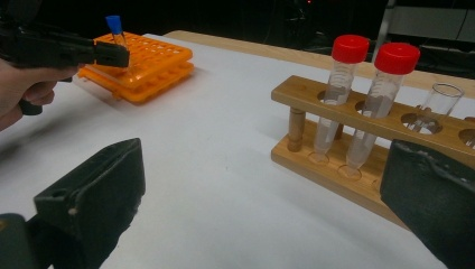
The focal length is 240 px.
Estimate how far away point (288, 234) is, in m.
0.196
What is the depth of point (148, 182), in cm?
25.4
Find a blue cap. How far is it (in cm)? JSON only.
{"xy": [112, 19], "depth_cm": 30.0}
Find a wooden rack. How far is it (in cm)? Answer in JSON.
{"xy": [299, 92], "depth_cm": 19.8}
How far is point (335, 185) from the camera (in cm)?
21.6
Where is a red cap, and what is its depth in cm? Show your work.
Location: (398, 55)
Opposite edges: (379, 52), (416, 64)
Apparent span = sqrt((416 - 379)**2 + (64 - 52)**2) = 39 px
Physical span ~ 2.1 cm
Depth = focal length * physical span / apparent span = 240 * 2.1 / 39 = 12.9 cm
